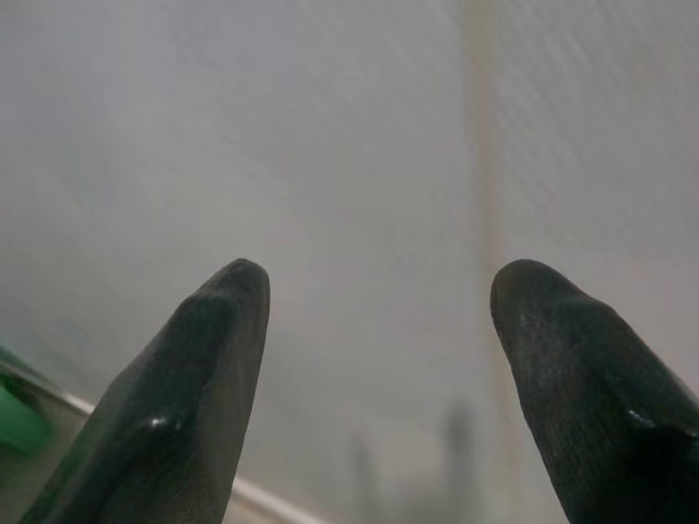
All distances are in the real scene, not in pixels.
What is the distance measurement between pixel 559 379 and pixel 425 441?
0.886 ft

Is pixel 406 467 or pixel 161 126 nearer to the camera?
pixel 161 126

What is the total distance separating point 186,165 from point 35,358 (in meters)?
0.805

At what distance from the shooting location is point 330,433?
0.400 m

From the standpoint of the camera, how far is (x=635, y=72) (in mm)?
109

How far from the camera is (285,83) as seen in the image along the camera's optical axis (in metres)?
0.159

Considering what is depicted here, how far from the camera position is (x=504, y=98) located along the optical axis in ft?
0.420

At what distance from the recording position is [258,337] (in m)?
0.087

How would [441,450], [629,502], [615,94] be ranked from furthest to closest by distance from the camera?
[441,450], [615,94], [629,502]

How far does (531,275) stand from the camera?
9.2 cm

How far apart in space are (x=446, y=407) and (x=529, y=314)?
202mm

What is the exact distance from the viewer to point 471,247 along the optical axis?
0.562 feet

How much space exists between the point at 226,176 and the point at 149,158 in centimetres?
5.4

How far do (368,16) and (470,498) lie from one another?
14.07 inches

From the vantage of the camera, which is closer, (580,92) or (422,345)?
(580,92)

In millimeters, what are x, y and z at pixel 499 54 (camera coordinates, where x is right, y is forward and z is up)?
(41, 120, 56)

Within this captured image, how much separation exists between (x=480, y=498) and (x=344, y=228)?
26.9 cm

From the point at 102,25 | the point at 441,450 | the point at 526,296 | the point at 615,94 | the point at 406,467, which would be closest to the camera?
the point at 526,296

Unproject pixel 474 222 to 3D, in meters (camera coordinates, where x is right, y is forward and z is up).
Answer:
(0.046, 0.162, 0.013)

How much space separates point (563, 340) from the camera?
0.235ft

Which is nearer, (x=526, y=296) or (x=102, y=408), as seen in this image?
(x=102, y=408)

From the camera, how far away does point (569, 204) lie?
0.141m

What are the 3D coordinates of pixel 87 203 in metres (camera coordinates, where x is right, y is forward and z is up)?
(-0.183, 0.305, 0.037)
